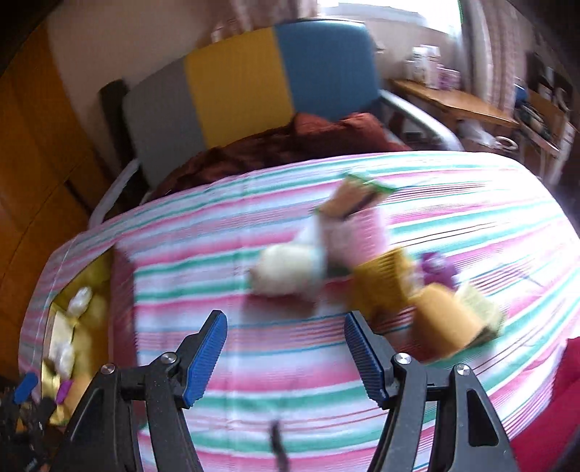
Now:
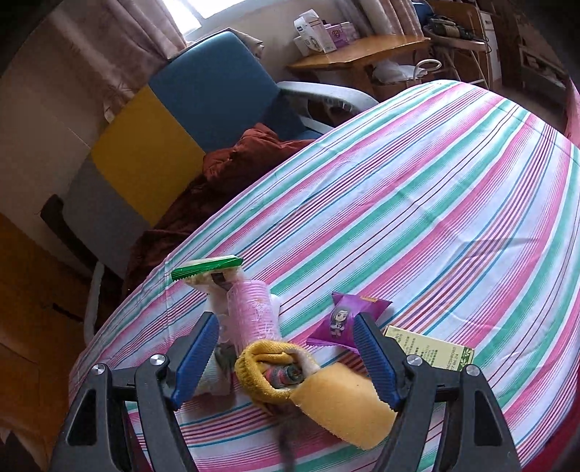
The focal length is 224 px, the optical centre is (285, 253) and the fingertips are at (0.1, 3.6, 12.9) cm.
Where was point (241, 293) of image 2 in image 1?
[374, 217]
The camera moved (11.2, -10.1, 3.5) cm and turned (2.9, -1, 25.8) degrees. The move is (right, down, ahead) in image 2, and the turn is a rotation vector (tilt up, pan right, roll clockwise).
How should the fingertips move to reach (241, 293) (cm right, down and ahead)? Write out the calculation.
Same point in image 1: (374, 217)
Lens distortion: small
With the camera's turn undone = (374, 217) rotated by (-2.9, 1, -25.8) degrees = (355, 192)
Disparity in x = 355 - 241 = 114 px
Pixels from centre = 355 - 285 = 70 px
Depth = (focal length * move right - pixels from centre * move ahead) / disparity = (224 * 11.2 - 70 * 3.5) / 114 = (2508.8 - 245) / 114 = 2263.8 / 114 = 19.9 cm
Right of the camera = (x - centre x) * depth / focal length = (241 - 285) * 19.9 / 224 = -3.9 cm
Down from the camera = (y - centre y) * depth / focal length = (293 - 253) * 19.9 / 224 = 3.6 cm
Offset = (right, down, depth) - fingertips = (-3.9, 3.6, 19.9) - (0.1, 3.6, 12.9) = (-4.0, 0.0, 7.0) cm
If I closed now, would that point be between the fingertips? no
